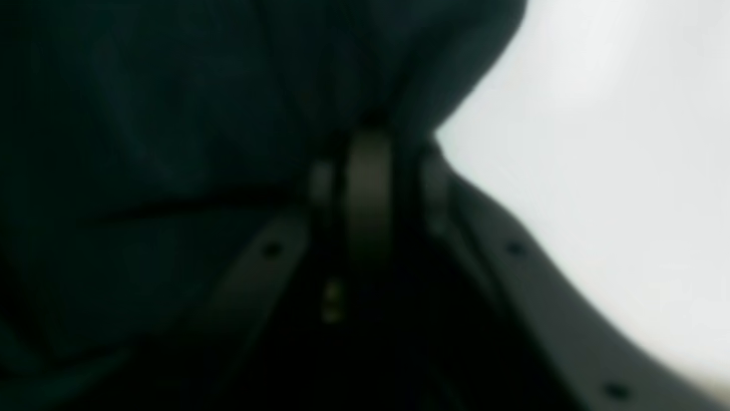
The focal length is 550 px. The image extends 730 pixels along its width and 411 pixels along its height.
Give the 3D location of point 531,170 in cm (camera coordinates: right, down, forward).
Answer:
(4.4, -1.0, 14.3)

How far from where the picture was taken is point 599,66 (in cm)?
13.5

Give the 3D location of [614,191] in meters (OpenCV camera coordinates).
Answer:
(0.064, -0.004, 0.135)

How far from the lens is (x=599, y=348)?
6.1 cm

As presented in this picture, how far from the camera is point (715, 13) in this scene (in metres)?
0.124

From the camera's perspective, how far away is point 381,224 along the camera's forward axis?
0.096 metres

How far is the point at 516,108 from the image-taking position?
143 millimetres

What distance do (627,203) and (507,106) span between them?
0.040m

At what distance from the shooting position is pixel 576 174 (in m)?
0.138

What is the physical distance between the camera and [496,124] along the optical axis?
145 millimetres

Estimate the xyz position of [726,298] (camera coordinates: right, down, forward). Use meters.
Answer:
(0.086, 0.022, 0.125)

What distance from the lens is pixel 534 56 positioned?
0.460 feet

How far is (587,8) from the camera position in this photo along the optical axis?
136 mm

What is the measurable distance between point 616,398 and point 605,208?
9.1cm

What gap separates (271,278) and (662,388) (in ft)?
0.166
